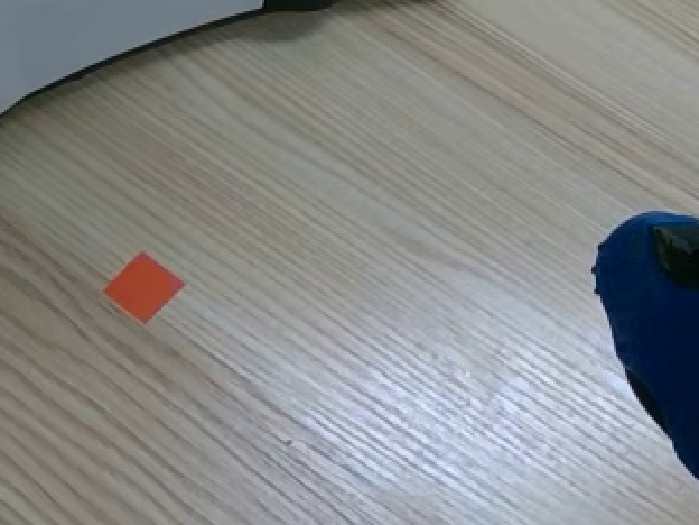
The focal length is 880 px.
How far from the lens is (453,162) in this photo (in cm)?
34.4

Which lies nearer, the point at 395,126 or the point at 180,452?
the point at 180,452

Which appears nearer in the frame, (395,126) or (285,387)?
(285,387)

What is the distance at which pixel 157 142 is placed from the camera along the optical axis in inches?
12.52

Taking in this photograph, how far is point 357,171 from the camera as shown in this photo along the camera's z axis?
0.332 meters

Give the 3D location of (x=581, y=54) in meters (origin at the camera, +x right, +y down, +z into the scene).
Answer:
(0.102, -0.091, 0.384)

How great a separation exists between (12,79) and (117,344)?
0.093m

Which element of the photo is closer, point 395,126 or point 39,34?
point 39,34

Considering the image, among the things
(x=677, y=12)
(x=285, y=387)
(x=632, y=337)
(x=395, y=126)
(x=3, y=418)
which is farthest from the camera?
(x=677, y=12)

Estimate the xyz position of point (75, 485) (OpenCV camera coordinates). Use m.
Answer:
(-0.082, 0.067, 0.263)

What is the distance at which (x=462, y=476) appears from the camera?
29.1 centimetres

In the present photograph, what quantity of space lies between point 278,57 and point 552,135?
0.381 ft

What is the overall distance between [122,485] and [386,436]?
0.085 metres

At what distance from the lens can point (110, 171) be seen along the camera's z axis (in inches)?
12.17

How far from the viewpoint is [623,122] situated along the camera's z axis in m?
0.372

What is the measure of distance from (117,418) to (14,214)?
0.261ft

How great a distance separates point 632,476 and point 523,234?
0.312ft

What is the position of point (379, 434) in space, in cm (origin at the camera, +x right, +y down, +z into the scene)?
(1.0, 5.6, 29.1)

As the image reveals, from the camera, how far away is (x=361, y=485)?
0.283 meters

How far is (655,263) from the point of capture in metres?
0.103

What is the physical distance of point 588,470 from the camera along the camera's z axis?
30.2 centimetres

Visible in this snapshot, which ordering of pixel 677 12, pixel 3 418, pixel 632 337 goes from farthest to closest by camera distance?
1. pixel 677 12
2. pixel 3 418
3. pixel 632 337

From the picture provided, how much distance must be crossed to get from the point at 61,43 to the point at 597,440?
0.227m
